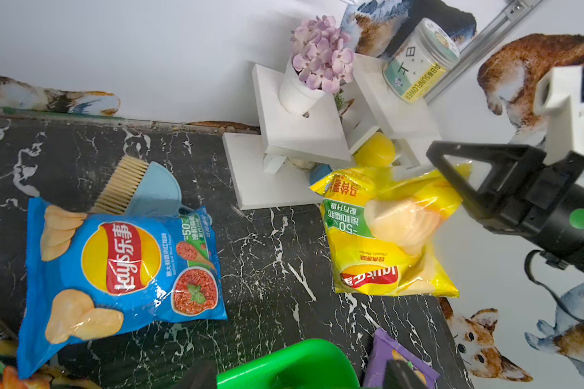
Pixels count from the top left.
1. Measuring x from the photo's centre, increasing to the left, is the brush at (120, 185)'s horizontal error negative or positive?
positive
2. Is the claim 'the yellow chips bag at (382, 233) is not on the right side of the photo' correct?
no
